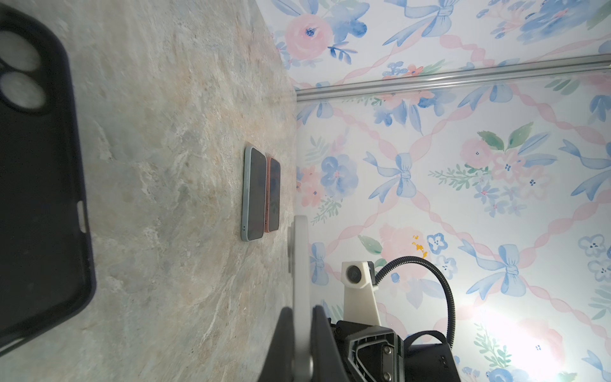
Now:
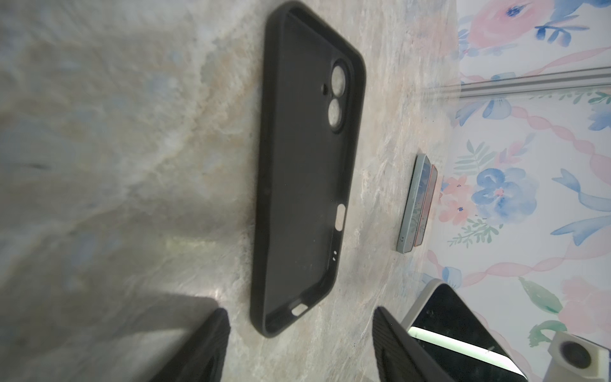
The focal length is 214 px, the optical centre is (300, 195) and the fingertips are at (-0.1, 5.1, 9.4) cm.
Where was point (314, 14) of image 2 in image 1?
out of view
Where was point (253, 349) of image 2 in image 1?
out of view
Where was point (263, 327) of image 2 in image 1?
out of view
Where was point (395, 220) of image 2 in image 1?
[228, 211]
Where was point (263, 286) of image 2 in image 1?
out of view
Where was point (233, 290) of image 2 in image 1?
out of view
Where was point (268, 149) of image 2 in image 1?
out of view
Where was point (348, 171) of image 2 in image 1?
[77, 161]
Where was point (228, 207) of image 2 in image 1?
out of view
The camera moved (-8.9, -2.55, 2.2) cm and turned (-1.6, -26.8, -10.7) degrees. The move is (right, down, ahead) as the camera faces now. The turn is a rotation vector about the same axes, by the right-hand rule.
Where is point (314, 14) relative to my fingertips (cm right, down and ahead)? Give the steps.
Same point in image 1: out of view, so can't triangulate
Estimated depth ≈ 9.7 cm
Right of the camera ≈ 0.7 cm
Down from the camera ≈ -7.7 cm
From the fingertips = (right, down, depth) - fingertips = (0.7, -7.7, 9.7) - (-0.1, 5.1, 9.4) = (0.8, -12.8, 0.3) cm
Is that point where the fingertips would close? no
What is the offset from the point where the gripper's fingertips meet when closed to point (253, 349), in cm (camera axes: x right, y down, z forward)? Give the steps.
Same point in image 1: out of view, so can't triangulate
Estimated depth ≈ 11.7 cm
Right of the camera ≈ -2.6 cm
Down from the camera ≈ 7.9 cm
From the fingertips = (right, down, depth) - fingertips = (-2.6, 7.9, 11.7) - (-0.1, 5.1, 9.4) = (-2.5, 2.8, 2.3) cm
Is that point where the fingertips would close? no
